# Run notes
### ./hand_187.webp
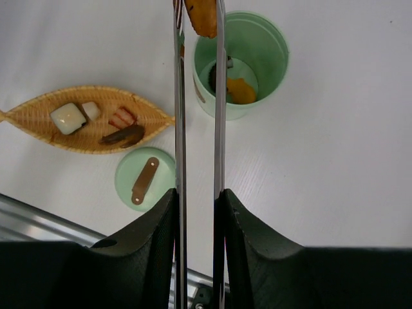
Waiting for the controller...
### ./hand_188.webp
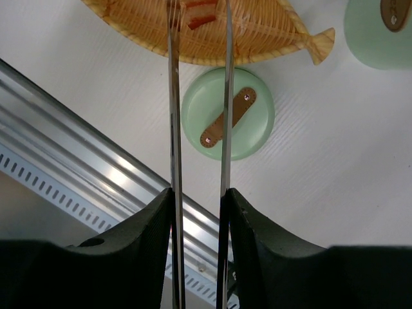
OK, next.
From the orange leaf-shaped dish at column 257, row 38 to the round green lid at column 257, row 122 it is 8.5 cm.
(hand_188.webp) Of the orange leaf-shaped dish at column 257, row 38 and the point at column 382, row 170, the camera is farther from the point at column 382, row 170.
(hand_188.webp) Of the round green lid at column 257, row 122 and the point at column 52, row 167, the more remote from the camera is the point at column 52, row 167.
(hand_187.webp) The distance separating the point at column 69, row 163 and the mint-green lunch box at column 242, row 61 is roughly 33.6 cm.
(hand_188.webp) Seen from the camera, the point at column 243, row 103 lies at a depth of 26.7 cm.
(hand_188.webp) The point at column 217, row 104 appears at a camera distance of 27.5 cm.
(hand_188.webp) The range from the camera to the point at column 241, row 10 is 25.2 cm.
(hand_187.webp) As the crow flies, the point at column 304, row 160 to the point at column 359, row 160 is 9.6 cm.
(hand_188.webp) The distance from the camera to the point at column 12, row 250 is 3.3 cm.
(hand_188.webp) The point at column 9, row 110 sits 31.9 cm from the camera.
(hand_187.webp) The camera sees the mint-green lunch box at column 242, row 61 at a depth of 41.4 cm.
